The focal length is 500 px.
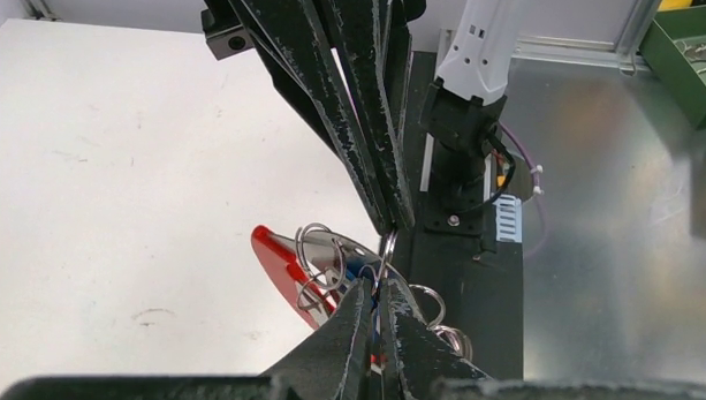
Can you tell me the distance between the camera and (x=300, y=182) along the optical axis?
0.65m

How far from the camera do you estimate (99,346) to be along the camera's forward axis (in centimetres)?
53.0

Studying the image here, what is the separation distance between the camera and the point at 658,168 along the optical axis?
639mm

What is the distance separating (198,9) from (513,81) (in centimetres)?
53.4

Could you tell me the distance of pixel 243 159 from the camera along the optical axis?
680mm

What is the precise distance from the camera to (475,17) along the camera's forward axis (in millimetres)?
485

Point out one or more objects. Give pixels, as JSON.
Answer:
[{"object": "thin blue key", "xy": [355, 265]}, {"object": "red clip", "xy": [281, 262]}]

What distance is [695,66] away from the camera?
73.8 centimetres

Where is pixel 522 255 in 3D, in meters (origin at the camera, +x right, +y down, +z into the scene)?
(0.198, 0.065, 0.568)

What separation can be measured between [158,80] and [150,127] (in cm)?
10.3

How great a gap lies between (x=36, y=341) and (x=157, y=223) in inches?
6.99

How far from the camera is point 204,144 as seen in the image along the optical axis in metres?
0.70

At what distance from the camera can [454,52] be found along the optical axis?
0.52m

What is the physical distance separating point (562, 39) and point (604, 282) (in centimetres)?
43.0

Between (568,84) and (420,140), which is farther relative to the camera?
(568,84)

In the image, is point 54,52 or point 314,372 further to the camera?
point 54,52

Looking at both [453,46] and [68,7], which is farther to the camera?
[68,7]

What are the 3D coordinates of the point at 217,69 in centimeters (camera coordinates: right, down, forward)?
(-20.9, -20.0, 79.9)
